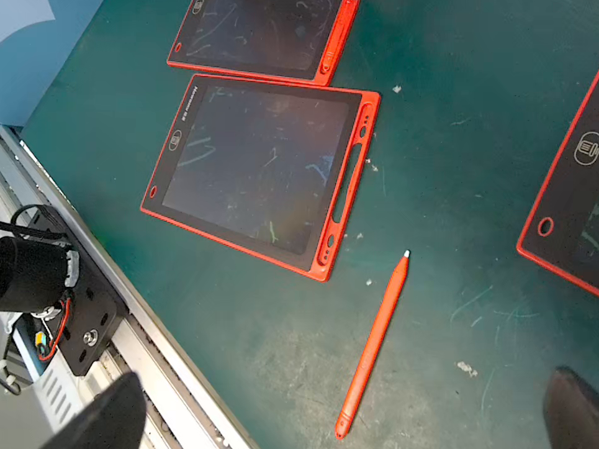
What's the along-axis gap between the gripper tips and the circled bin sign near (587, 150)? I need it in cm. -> 17.5cm.
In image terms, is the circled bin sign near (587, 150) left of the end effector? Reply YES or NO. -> NO.
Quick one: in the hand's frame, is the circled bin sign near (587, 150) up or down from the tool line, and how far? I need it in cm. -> 2.3cm down.
